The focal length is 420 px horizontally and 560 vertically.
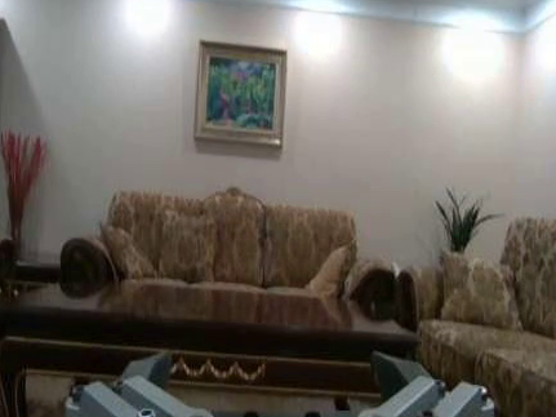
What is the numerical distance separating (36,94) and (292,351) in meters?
3.049

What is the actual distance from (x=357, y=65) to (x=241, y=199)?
1.386m

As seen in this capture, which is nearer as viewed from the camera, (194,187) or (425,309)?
(425,309)

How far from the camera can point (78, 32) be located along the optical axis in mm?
3546

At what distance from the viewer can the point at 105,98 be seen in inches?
139.82

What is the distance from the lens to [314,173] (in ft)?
12.226

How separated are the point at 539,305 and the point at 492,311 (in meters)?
0.246

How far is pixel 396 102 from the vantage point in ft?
12.495

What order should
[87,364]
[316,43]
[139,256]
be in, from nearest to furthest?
1. [87,364]
2. [139,256]
3. [316,43]

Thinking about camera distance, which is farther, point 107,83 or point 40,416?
point 107,83

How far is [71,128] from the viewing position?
3511 mm

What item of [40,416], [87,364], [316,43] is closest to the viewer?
[87,364]

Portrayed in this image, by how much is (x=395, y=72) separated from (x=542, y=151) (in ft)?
4.157

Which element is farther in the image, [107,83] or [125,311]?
[107,83]

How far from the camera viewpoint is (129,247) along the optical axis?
2887mm

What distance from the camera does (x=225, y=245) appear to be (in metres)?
3.312

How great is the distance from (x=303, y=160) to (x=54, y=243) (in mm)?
2222

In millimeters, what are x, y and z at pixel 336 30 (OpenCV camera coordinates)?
(512, -1184, 3775)

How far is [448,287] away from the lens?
8.135 feet

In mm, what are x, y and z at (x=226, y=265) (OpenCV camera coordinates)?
(-407, 334, 3279)

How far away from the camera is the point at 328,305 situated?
7.569ft

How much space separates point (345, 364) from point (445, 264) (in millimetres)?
1160

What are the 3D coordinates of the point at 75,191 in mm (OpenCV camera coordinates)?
(-1744, -111, 3495)
